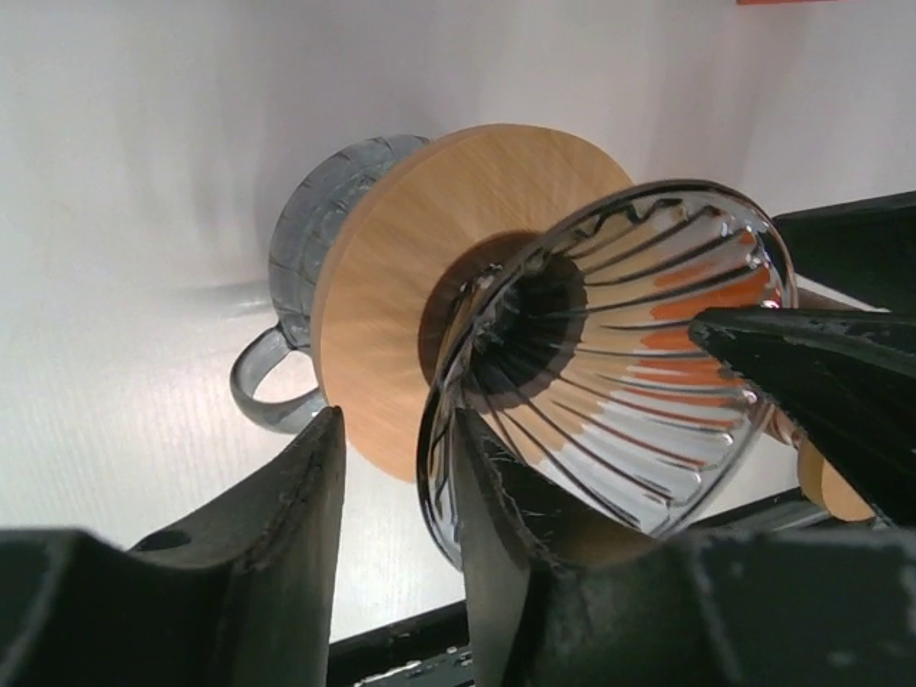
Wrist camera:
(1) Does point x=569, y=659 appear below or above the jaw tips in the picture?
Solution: Below
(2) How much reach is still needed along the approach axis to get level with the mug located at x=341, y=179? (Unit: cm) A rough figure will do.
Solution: 13 centimeters
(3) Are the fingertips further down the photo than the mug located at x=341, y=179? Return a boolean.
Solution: True
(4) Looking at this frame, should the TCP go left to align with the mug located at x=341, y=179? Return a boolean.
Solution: True
